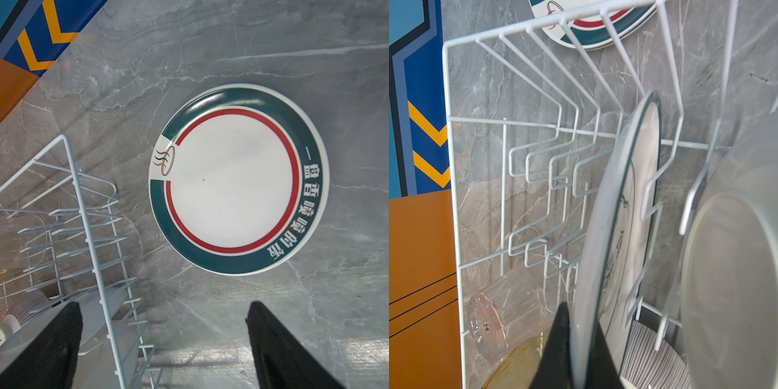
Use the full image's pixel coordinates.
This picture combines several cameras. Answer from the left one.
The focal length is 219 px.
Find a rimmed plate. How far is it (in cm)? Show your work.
Location: (237, 178)
Endpoints: (149, 191), (328, 168)
Apparent size = sqrt((328 - 149)**2 + (191 - 168)**2) = 180 px
True size ~ 18.1 cm
Distance from the camera = focal length * true size / apparent size = 219 * 18.1 / 180 = 22.0 cm
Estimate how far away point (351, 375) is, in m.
0.19
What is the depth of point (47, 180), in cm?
42.3
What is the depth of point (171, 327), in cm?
27.8
